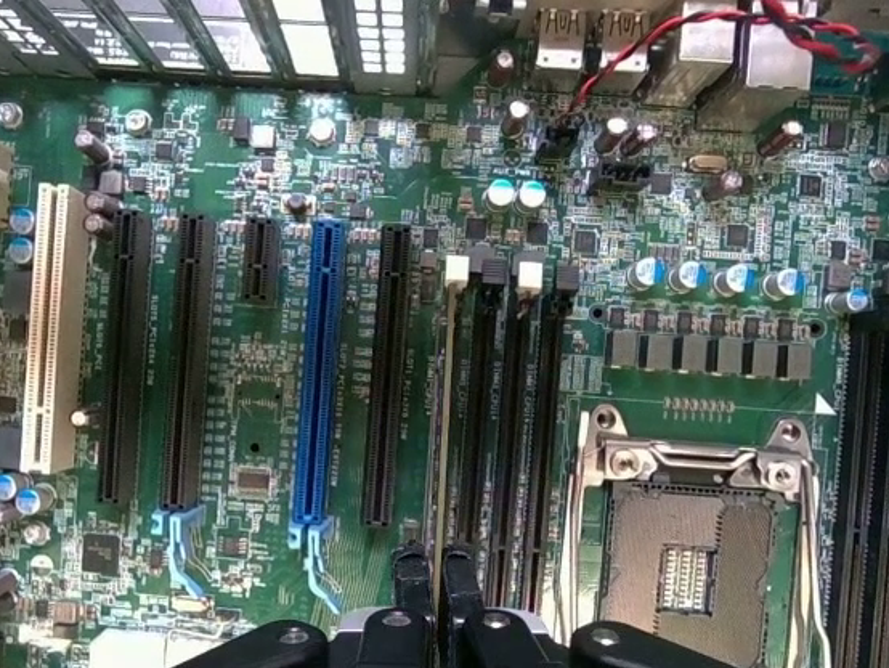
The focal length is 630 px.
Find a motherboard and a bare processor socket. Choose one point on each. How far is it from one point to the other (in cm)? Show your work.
Motherboard: pixel (246, 411), depth ~ 19.7 cm
Bare processor socket: pixel (689, 570), depth ~ 19.1 cm
Difference in the image plane ~ 14.4 cm
Depth difference = 19.7 - 19.1 = 0.6 cm
Straight-line distance = sqrt(difference in the image plane**2 + depth difference**2) = sqrt(14.4**2 + 0.6**2) = 14.4 cm
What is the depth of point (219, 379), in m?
0.20
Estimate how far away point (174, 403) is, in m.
0.19
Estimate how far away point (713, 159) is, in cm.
18.8
